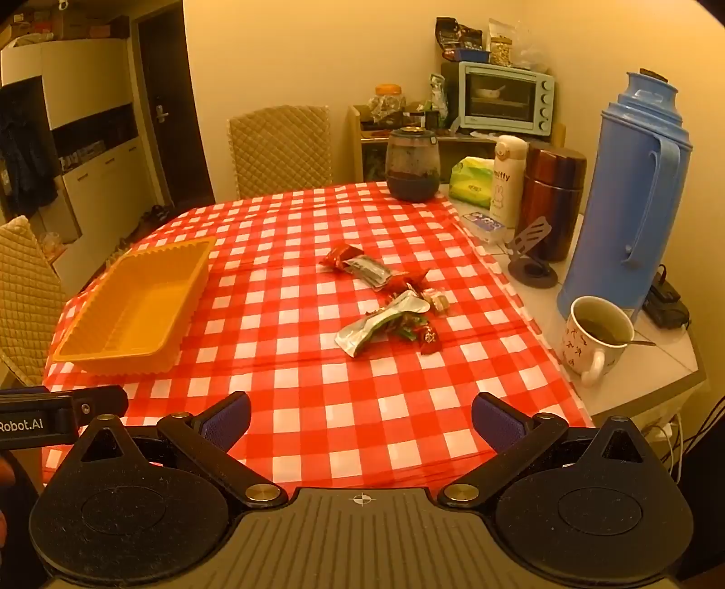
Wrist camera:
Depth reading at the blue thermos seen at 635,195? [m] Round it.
Around 0.26 metres.

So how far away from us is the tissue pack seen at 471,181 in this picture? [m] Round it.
Around 0.72 metres.

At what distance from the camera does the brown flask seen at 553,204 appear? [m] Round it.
Around 0.48 metres.

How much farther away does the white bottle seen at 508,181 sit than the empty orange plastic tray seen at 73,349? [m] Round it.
Around 0.22 metres.

